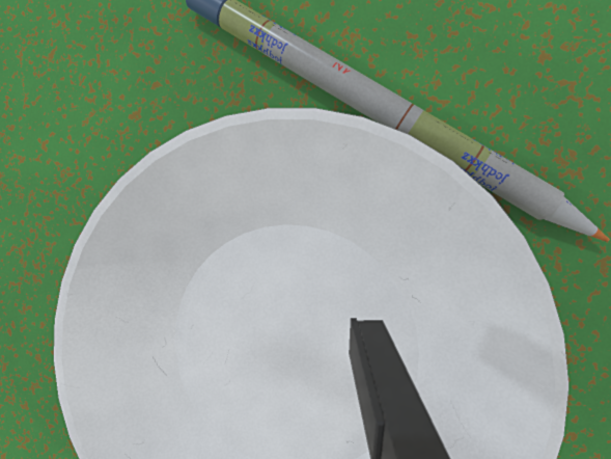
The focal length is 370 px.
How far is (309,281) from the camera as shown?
0.121 metres

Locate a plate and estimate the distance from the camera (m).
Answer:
[269,298], 0.123 m

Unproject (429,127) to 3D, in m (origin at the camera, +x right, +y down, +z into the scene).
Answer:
(0.036, -0.030, 0.109)

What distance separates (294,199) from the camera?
4.60 inches

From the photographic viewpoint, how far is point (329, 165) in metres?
0.108

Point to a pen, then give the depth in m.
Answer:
(389, 109), 0.111 m

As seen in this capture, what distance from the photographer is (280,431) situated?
0.124 meters

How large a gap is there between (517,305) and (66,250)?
0.154 m

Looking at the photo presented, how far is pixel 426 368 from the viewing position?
0.379ft

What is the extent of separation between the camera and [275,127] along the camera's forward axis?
4.10 inches

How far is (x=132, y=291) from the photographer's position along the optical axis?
0.122 m

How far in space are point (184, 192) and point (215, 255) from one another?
2.5 centimetres

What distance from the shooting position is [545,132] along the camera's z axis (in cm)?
11.4

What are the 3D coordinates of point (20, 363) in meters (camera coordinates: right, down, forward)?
(-0.116, 0.055, 0.143)

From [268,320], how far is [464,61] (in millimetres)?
103
